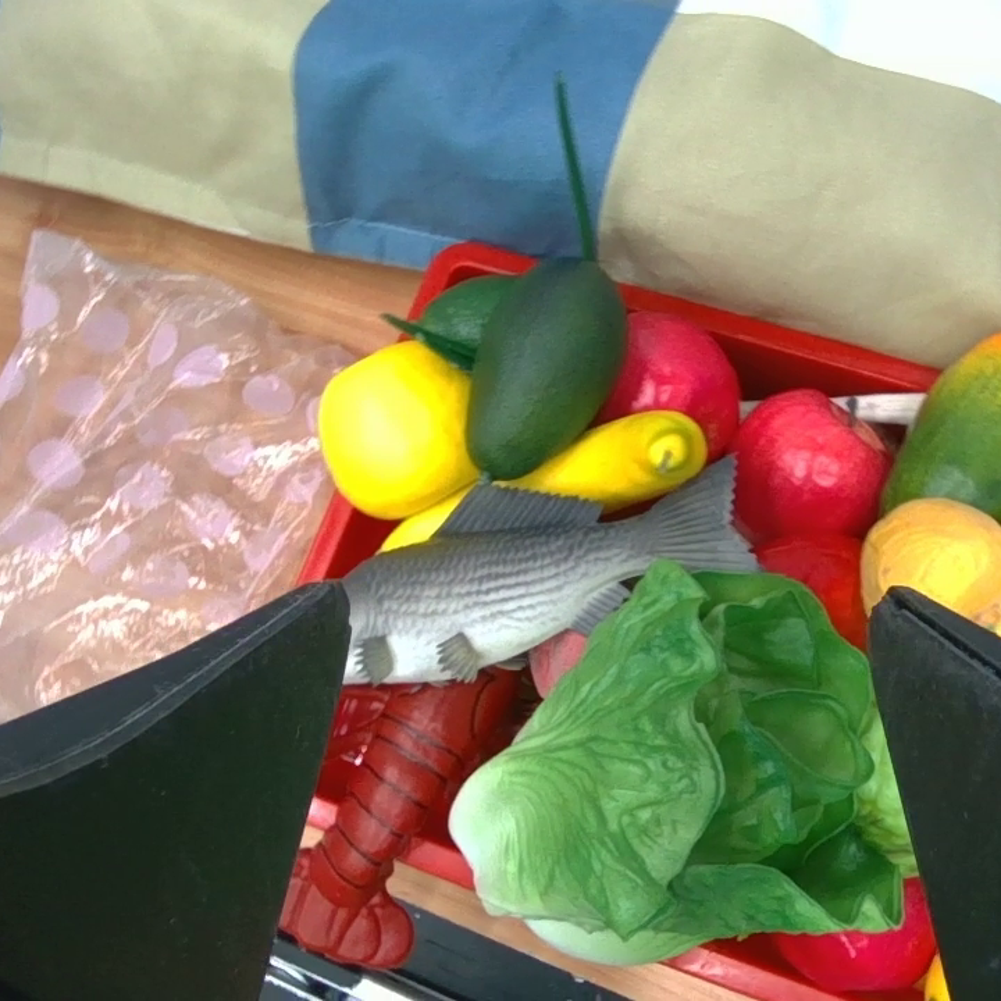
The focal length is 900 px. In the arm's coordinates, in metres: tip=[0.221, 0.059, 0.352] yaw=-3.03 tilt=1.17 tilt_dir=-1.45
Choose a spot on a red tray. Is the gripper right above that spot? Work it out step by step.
Red tray: pixel (787, 359)
Going straight down, the gripper lands at: (624, 676)
Error right in the image: about 0.079 m
Error up in the image: about 0.165 m
Image right, in the arm's axes = (cos(yaw), sin(yaw)) = (cos(-3.03), sin(-3.03)) = (-0.994, -0.111)
Image up, in the arm's axes = (-sin(yaw), cos(yaw)) = (0.111, -0.994)
Move = error right * image right + error up * image up = 0.079 * (-0.994, -0.111) + 0.165 * (0.111, -0.994) = (-0.060, -0.173) m
Target = tip + move = (0.221, 0.059) + (-0.060, -0.173) = (0.161, -0.114) m
Distance to move = sqrt((-0.060)^2 + (-0.173)^2) = 0.183 m
Lined up (within 0.02 m)? 0.183 >= 0.02, so no
